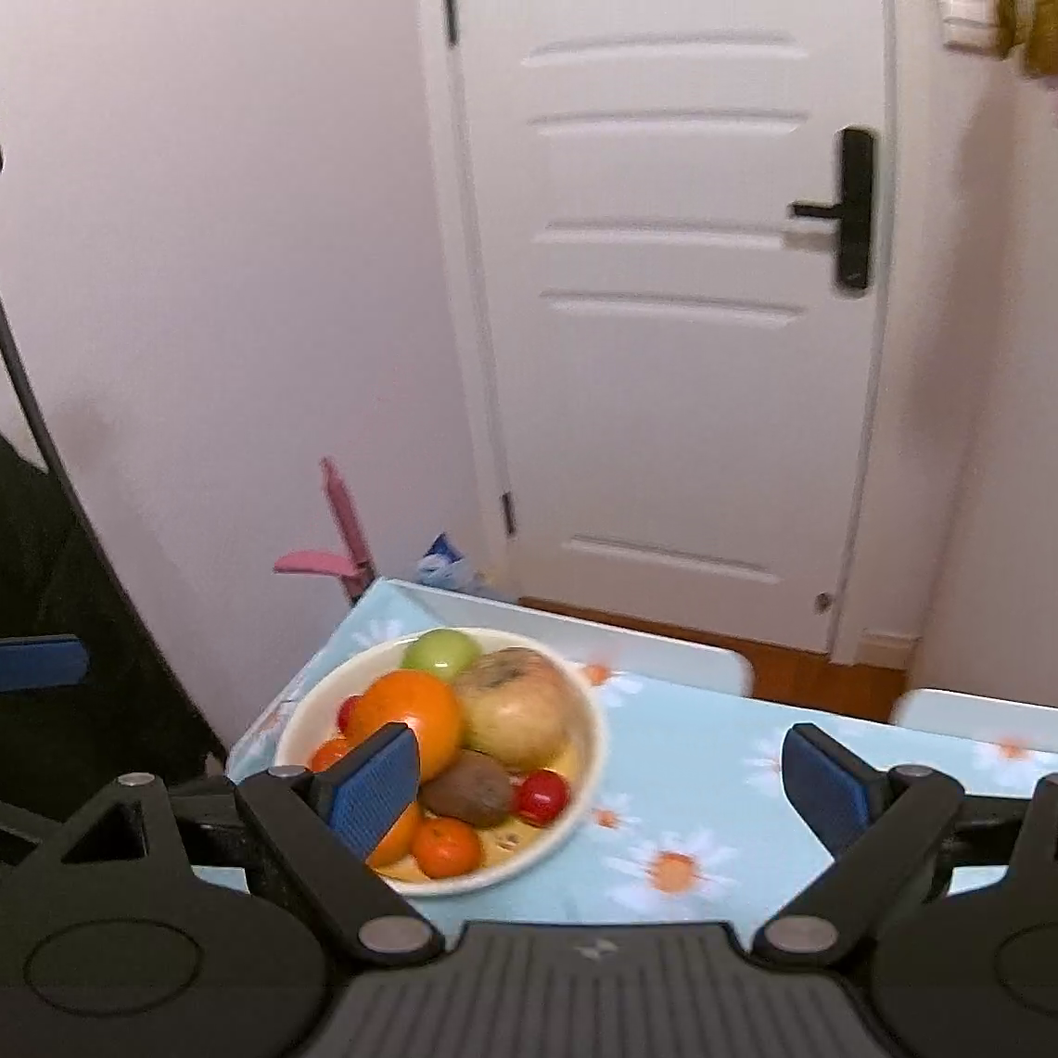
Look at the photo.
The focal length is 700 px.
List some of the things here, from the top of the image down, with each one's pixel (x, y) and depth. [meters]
1. black door handle: [853, 211], 0.946 m
2. white door: [683, 376], 1.249 m
3. pink plastic object: [356, 571], 0.667 m
4. green apple: [442, 654], 0.420 m
5. orange fruit: [428, 706], 0.333 m
6. white bowl: [312, 720], 0.412 m
7. brown potato: [476, 790], 0.340 m
8. small red fruit: [541, 796], 0.359 m
9. orange fruit: [397, 842], 0.335 m
10. orange fruit: [441, 847], 0.330 m

